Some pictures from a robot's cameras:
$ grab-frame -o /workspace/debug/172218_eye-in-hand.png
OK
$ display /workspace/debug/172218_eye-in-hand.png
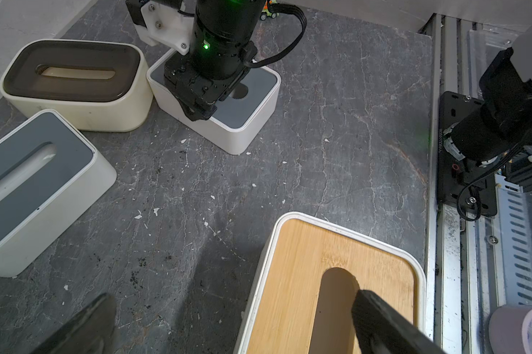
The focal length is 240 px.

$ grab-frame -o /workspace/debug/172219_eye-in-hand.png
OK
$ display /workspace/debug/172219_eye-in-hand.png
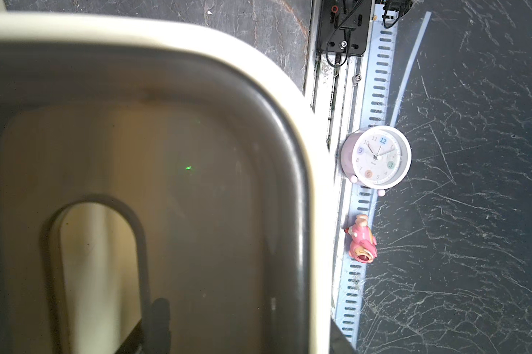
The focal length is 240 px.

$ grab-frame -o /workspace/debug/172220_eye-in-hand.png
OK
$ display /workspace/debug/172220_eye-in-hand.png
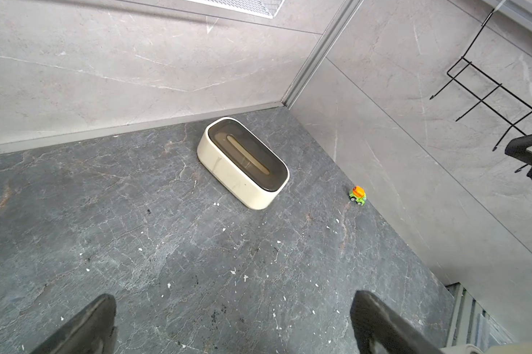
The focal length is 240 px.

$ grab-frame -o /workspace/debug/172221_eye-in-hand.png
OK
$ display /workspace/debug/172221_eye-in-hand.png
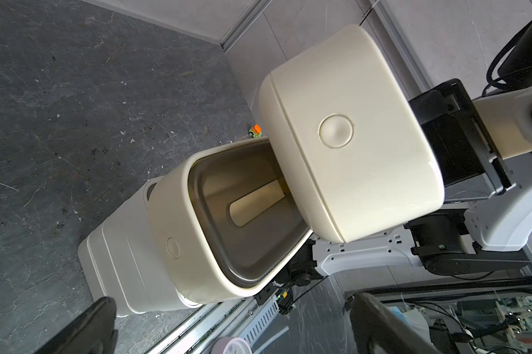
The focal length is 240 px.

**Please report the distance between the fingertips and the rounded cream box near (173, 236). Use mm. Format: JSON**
{"value_mm": 107}

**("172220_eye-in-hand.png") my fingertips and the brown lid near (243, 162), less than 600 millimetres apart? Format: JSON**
{"value": true}

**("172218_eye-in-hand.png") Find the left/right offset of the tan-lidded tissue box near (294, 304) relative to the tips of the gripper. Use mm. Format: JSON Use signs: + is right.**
{"right_mm": 45}

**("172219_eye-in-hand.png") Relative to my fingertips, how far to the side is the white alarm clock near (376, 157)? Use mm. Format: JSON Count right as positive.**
{"right_mm": 205}

